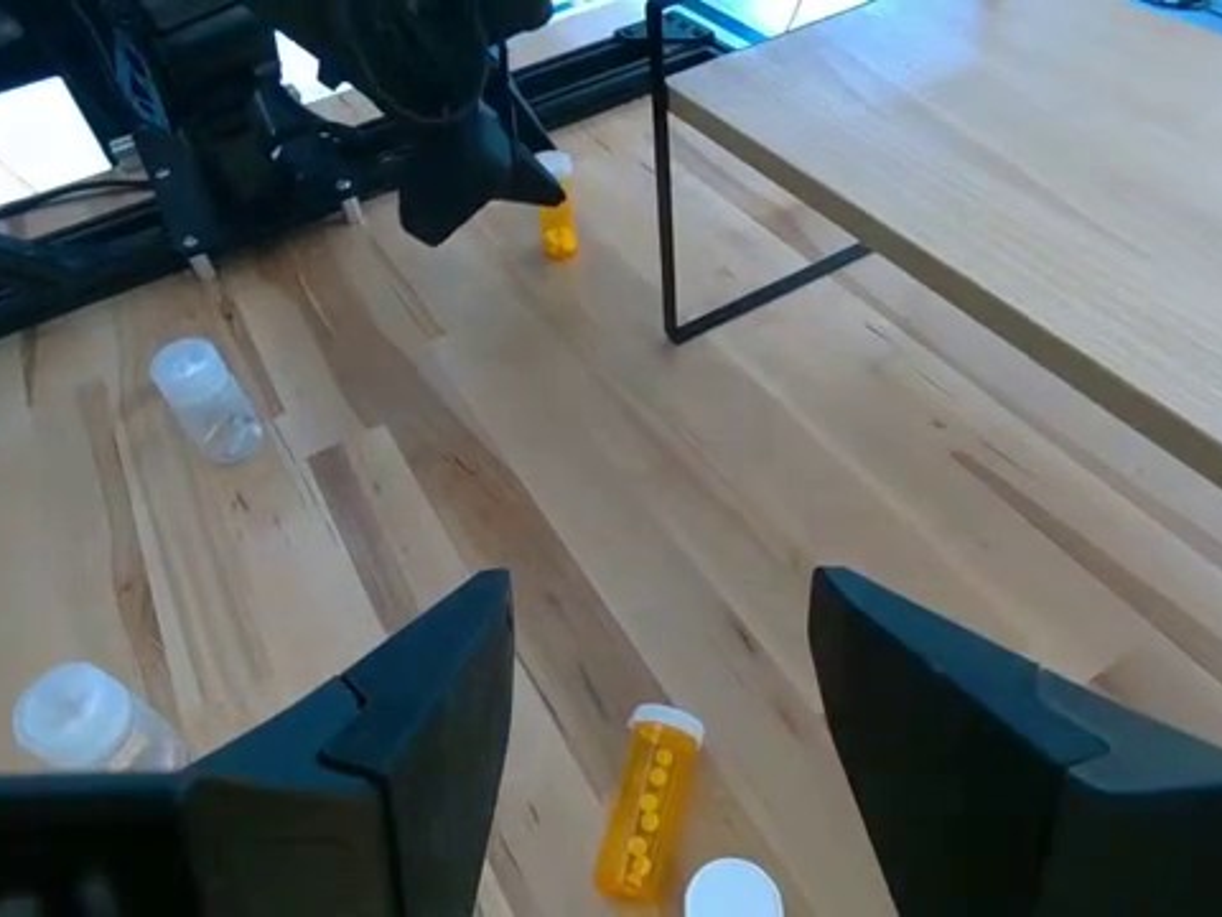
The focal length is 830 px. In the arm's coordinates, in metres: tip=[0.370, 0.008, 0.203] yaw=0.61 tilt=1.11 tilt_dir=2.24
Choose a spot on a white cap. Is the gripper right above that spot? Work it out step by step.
White cap: at (75, 709)
Where the gripper would land: below the picture
Gap right in the picture ≈ -0.209 m
Gap up in the picture ≈ 0.069 m
Picture right, in the arm's axes = (cos(yaw), sin(yaw)) = (cos(0.61), sin(0.61)) = (0.820, 0.573)
Picture up, in the arm's axes = (-sin(yaw), cos(yaw)) = (-0.573, 0.820)
Move = gap right * picture right + gap up * picture up = -0.209 * (0.820, 0.573) + 0.069 * (-0.573, 0.820) = (-0.211, -0.063) m
New position = tip + move = (0.370, 0.008) + (-0.211, -0.063) = (0.159, -0.055) m
Distance to move = sqrt((-0.211)^2 + (-0.063)^2) = 0.220 m
Lined up (within 0.02 m)? 0.220 >= 0.02, so no
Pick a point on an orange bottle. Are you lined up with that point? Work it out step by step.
Orange bottle: at (668, 729)
Where the gripper would land: below the picture
Gap right in the picture ≈ -0.009 m
Gap up in the picture ≈ 0.071 m
Picture right, in the arm's axes = (cos(yaw), sin(yaw)) = (cos(0.61), sin(0.61)) = (0.820, 0.573)
Picture up, in the arm's axes = (-sin(yaw), cos(yaw)) = (-0.573, 0.820)
Move = gap right * picture right + gap up * picture up = -0.009 * (0.820, 0.573) + 0.071 * (-0.573, 0.820) = (-0.048, 0.053) m
New position = tip + move = (0.370, 0.008) + (-0.048, 0.053) = (0.322, 0.061) m
Distance to move = sqrt((-0.048)^2 + 0.053^2) = 0.072 m
Lined up (within 0.02 m)? 0.072 >= 0.02, so no
